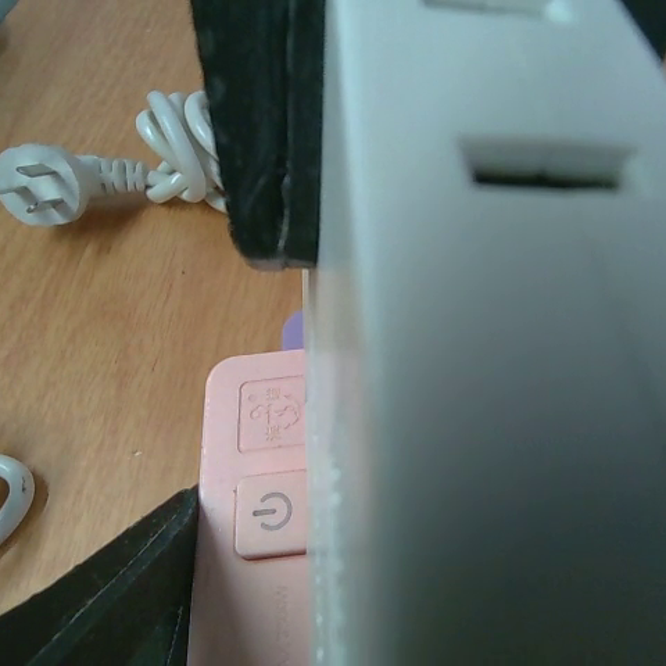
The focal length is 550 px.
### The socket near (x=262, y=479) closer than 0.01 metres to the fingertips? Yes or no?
no

